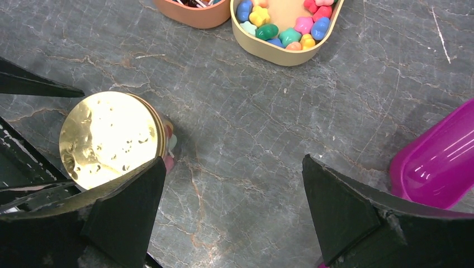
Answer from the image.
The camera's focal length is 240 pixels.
Quick one: lateral offset from the jaws to the purple scoop at x=431, y=167? Right by 19.0 centimetres
From the tips of the fingers, how far is it to the gold lid at x=110, y=138? Approximately 10.4 centimetres
How far does the TCP still need to travel forward to reach the level of the purple scoop at x=431, y=167? Approximately 4.0 centimetres
